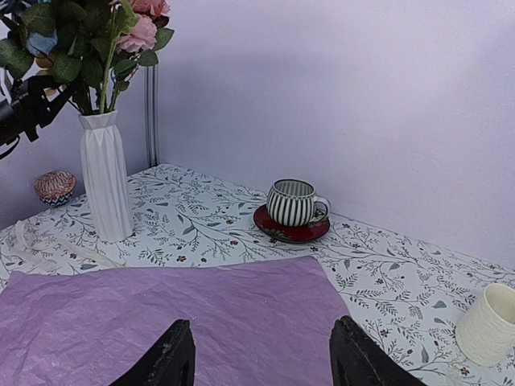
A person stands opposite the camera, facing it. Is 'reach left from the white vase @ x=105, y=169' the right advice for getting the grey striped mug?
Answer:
yes
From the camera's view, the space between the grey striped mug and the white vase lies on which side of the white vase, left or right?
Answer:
right
